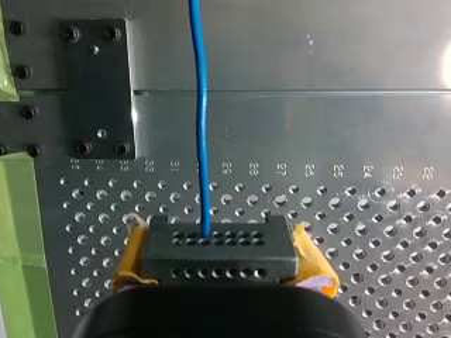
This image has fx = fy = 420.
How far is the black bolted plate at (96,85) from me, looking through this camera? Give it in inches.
12.1 in
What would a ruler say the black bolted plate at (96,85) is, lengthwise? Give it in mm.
97 mm
